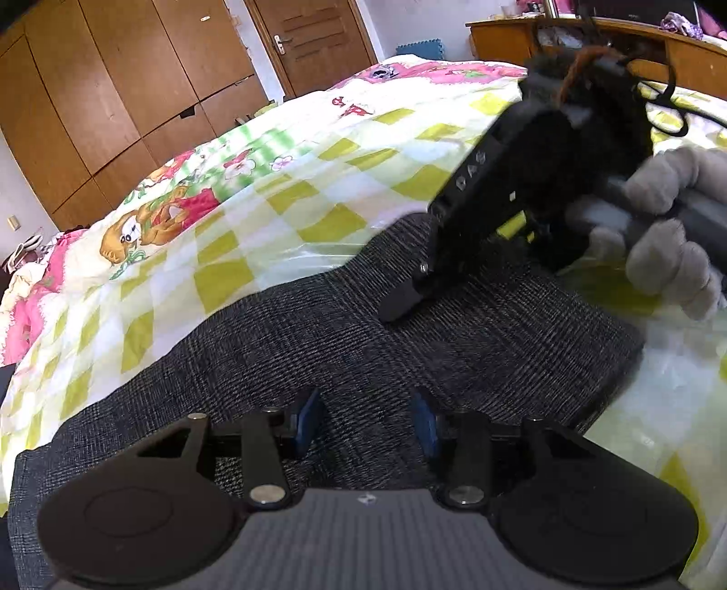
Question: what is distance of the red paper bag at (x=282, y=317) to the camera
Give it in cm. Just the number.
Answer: No red paper bag in this image

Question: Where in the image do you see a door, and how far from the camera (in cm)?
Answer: (x=314, y=41), 219.4 centimetres

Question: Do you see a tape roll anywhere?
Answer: No

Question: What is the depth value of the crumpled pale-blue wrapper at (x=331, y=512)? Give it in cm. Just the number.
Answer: Not visible

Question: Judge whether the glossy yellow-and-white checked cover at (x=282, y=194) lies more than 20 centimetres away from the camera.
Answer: Yes

